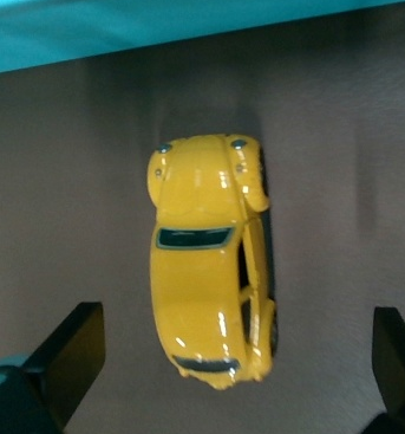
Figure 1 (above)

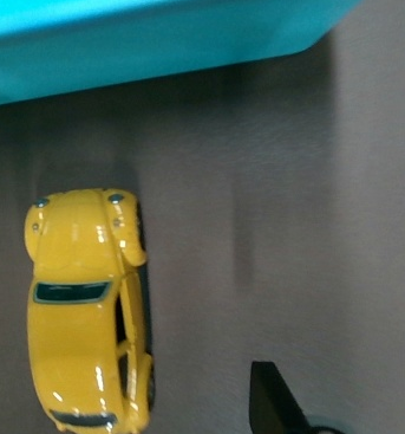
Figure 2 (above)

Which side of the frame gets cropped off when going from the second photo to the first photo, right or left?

Right.

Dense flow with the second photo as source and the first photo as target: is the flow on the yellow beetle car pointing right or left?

Right.

